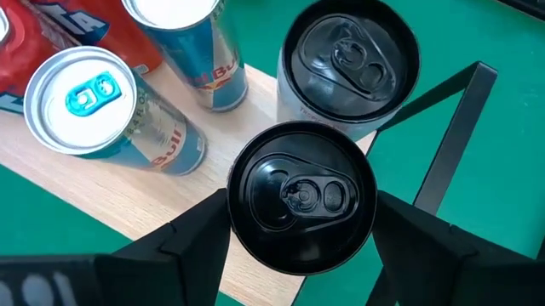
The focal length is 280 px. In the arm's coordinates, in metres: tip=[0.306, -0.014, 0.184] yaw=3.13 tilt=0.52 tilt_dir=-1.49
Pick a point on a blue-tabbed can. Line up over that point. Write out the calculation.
Blue-tabbed can: at (99, 117)
Spot straight below the gripper: (302, 201)
Error right in the image ~ -0.093 m
Error up in the image ~ 0.038 m
Image right, in the arm's axes = (cos(yaw), sin(yaw)) = (cos(3.13), sin(3.13)) = (-1.000, 0.012)
Image up, in the arm's axes = (-sin(yaw), cos(yaw)) = (-0.012, -1.000)
Move = error right * image right + error up * image up = -0.093 * (-1.000, 0.012) + 0.038 * (-0.012, -1.000) = (0.093, -0.039) m
Target = tip + move = (0.306, -0.014) + (0.093, -0.039) = (0.399, -0.053) m
Length of the move = sqrt(0.093**2 + (-0.039)**2) = 0.101 m
Already lined up (within 0.02 m)? 0.101 >= 0.02, so no
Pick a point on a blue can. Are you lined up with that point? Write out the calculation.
Blue can: at (188, 25)
Spot straight below the gripper: (302, 201)
Error right in the image ~ -0.054 m
Error up in the image ~ 0.084 m
Image right, in the arm's axes = (cos(yaw), sin(yaw)) = (cos(3.13), sin(3.13)) = (-1.000, 0.012)
Image up, in the arm's axes = (-sin(yaw), cos(yaw)) = (-0.012, -1.000)
Move = error right * image right + error up * image up = -0.054 * (-1.000, 0.012) + 0.084 * (-0.012, -1.000) = (0.053, -0.085) m
Target = tip + move = (0.306, -0.014) + (0.053, -0.085) = (0.359, -0.099) m
Length of the move = sqrt(0.053**2 + (-0.085)**2) = 0.100 m
Lined up (within 0.02 m)? 0.100 >= 0.02, so no
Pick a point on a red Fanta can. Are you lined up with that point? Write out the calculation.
Red Fanta can: at (97, 21)
Spot straight below the gripper: (302, 201)
Error right in the image ~ -0.134 m
Error up in the image ~ 0.119 m
Image right, in the arm's axes = (cos(yaw), sin(yaw)) = (cos(3.13), sin(3.13)) = (-1.000, 0.012)
Image up, in the arm's axes = (-sin(yaw), cos(yaw)) = (-0.012, -1.000)
Move = error right * image right + error up * image up = -0.134 * (-1.000, 0.012) + 0.119 * (-0.012, -1.000) = (0.133, -0.121) m
Target = tip + move = (0.306, -0.014) + (0.133, -0.121) = (0.439, -0.135) m
Length of the move = sqrt(0.133**2 + (-0.121)**2) = 0.180 m
Lined up (within 0.02 m)? 0.180 >= 0.02, so no
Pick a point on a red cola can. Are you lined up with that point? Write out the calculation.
Red cola can: at (32, 37)
Spot straight below the gripper: (302, 201)
Error right in the image ~ -0.150 m
Error up in the image ~ 0.091 m
Image right, in the arm's axes = (cos(yaw), sin(yaw)) = (cos(3.13), sin(3.13)) = (-1.000, 0.012)
Image up, in the arm's axes = (-sin(yaw), cos(yaw)) = (-0.012, -1.000)
Move = error right * image right + error up * image up = -0.150 * (-1.000, 0.012) + 0.091 * (-0.012, -1.000) = (0.149, -0.093) m
Target = tip + move = (0.306, -0.014) + (0.149, -0.093) = (0.455, -0.107) m
Length of the move = sqrt(0.149**2 + (-0.093)**2) = 0.176 m
Lined up (within 0.02 m)? 0.176 >= 0.02, so no
